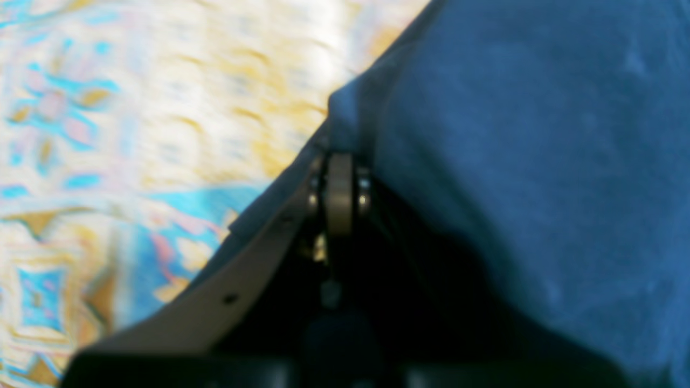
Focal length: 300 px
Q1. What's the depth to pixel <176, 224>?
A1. About 11.3 centimeters

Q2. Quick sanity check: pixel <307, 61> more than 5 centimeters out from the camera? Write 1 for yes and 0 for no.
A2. 1

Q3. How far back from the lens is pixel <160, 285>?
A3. About 11.3 centimeters

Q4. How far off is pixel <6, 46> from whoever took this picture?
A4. About 11.9 centimeters

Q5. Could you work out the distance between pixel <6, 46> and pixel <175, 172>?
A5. About 9.3 centimeters

